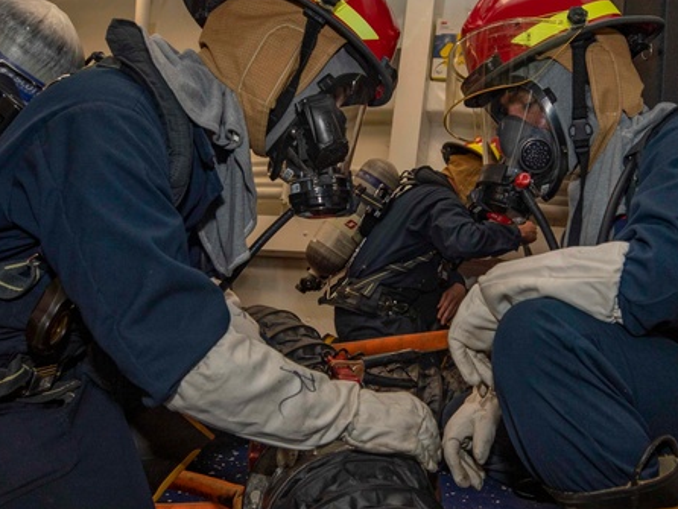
**What's the distance to pixel (561, 297) from the camera position? Roughly is fine.**
1.19 m.

**Depth of the white glove @ (297, 401) from the viewer? Roughly is fine.**
1.15 m.

**Depth to pixel (22, 409), please. Roughly is fine.**
1.22 m.

**How far would I have to move to get from the white glove @ (297, 401) to pixel (157, 286) in a straight line? Roughly is fine.**
0.22 m.

